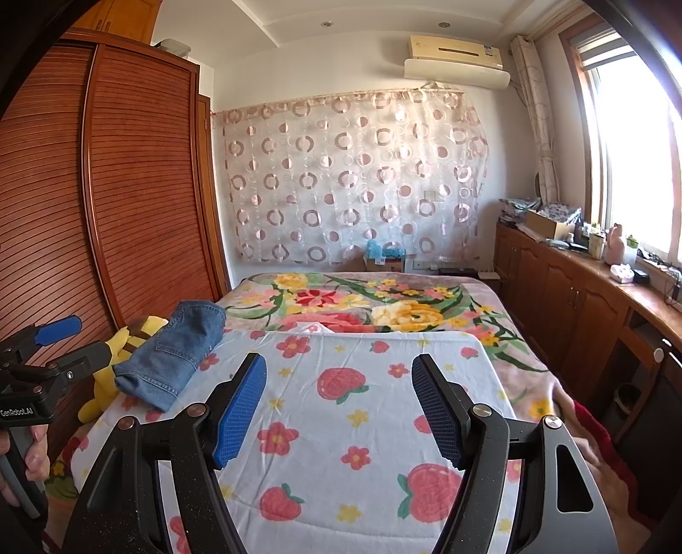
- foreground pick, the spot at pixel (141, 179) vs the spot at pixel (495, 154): The spot at pixel (141, 179)
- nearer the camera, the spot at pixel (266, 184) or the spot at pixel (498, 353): The spot at pixel (498, 353)
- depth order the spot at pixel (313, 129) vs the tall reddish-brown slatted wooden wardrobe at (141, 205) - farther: The spot at pixel (313, 129)
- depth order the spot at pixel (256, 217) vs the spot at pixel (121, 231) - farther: The spot at pixel (256, 217)
